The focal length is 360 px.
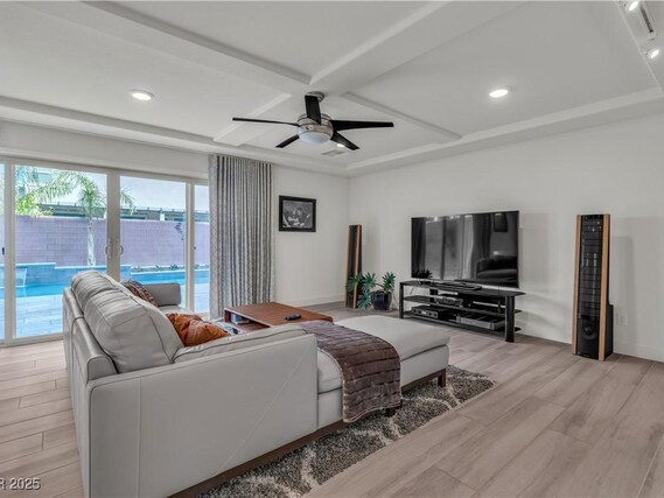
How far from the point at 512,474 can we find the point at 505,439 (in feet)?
1.02

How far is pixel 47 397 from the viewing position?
268cm

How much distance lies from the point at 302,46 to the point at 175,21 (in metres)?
0.76

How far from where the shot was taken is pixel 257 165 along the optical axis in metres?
5.40

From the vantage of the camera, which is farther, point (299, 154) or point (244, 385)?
point (299, 154)

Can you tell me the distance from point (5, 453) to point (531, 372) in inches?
142

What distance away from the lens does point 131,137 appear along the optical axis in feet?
14.0

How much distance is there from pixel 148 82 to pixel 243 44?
109cm

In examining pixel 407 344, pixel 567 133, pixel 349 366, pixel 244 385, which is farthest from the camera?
pixel 567 133

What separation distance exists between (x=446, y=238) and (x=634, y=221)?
1.97 m

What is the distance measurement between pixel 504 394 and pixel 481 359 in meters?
0.77

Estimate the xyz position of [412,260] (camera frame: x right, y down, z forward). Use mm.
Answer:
(1187, 171, 5178)

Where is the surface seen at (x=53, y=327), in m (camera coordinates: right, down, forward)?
(-3.21, 0.90, 4.26)

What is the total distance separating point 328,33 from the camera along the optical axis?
7.26 feet

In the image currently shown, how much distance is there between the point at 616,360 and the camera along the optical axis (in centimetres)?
323

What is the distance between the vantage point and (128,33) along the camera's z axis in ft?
7.22

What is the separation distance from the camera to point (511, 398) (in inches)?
98.9

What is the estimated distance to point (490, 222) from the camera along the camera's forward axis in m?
4.24

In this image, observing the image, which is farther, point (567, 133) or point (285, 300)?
point (285, 300)

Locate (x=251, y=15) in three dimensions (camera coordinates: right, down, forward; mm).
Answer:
(-460, -1344, 2078)

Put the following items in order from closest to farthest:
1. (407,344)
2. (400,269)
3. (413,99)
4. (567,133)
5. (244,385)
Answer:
(244,385), (407,344), (413,99), (567,133), (400,269)

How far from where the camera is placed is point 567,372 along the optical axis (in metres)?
2.98

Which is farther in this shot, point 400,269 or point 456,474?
point 400,269
